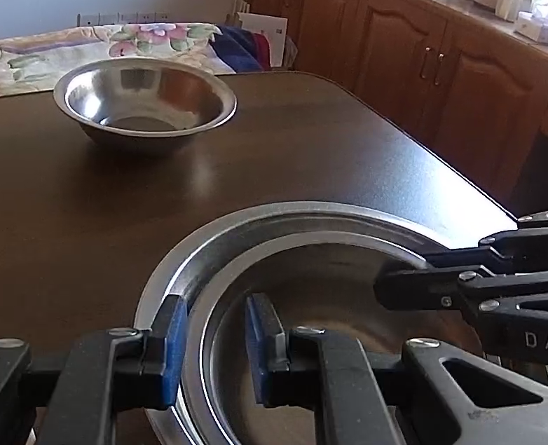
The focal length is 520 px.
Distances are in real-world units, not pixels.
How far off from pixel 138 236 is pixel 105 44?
1.082 metres

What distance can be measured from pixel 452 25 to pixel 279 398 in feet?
4.644

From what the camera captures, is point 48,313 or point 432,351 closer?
point 432,351

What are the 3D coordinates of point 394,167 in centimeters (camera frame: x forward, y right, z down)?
(41.1, 9.7, -4.3)

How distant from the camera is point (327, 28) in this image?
68.70 inches

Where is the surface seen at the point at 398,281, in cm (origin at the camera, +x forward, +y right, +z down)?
(21.2, 5.2, 2.5)

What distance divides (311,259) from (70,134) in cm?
22.9

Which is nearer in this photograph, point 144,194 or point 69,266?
point 69,266

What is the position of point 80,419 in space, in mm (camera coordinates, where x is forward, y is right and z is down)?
(68, -27, 29)

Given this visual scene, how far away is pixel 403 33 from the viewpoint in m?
1.461

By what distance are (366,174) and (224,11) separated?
200.3cm

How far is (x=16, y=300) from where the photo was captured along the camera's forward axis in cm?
22.5

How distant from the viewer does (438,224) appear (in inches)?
14.06

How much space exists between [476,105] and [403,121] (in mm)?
288

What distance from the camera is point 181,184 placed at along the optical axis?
0.331 m

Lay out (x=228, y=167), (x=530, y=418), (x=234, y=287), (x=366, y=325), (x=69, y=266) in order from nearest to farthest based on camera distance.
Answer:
(x=530, y=418) < (x=234, y=287) < (x=366, y=325) < (x=69, y=266) < (x=228, y=167)

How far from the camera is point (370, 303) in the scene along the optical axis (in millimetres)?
216

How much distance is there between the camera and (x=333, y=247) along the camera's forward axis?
21.2 cm

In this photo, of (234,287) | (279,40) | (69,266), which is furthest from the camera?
(279,40)

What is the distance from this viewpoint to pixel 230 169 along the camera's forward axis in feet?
1.177

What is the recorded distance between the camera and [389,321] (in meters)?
0.214

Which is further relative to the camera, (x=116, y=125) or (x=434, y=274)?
(x=116, y=125)

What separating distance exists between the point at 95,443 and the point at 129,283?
0.197 m
